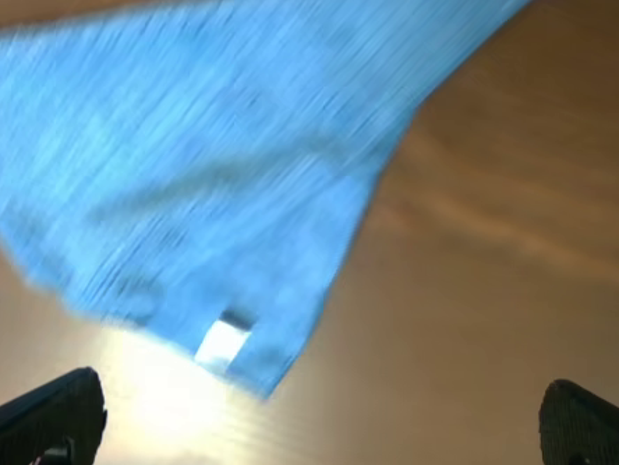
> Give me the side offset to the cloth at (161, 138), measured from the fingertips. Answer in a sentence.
For the fingers to line up with the cloth at (161, 138), the hand should shift 91 mm left.
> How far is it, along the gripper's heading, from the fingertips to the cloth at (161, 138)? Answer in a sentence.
Along the gripper's pointing direction, the cloth at (161, 138) lies ahead of the fingertips by 186 mm.
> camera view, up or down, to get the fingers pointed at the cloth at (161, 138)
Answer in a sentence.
Judging by the wrist camera, the tool tip reaches alignment with the cloth at (161, 138) by moving up.
